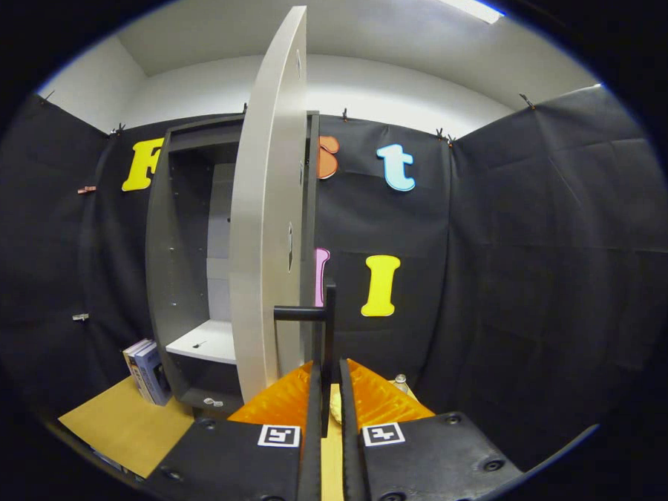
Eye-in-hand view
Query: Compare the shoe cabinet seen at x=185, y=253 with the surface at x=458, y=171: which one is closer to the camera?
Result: The shoe cabinet seen at x=185, y=253 is closer.
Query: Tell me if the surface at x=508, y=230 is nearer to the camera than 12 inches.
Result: no
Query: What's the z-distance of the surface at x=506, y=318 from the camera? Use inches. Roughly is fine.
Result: About 27 inches from the camera.
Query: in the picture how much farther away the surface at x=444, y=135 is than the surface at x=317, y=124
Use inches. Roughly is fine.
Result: About 25 inches.
